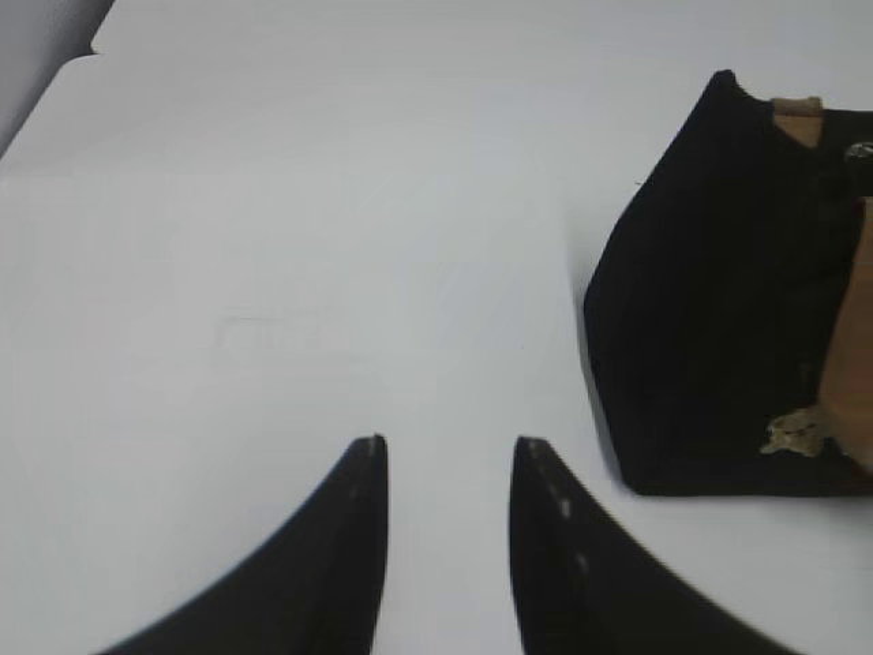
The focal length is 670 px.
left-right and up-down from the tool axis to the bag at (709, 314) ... 5.1 in to the right, 2.0 in down
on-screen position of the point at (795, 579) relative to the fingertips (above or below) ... below
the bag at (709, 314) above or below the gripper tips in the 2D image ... above
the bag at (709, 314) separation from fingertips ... 9.8 in
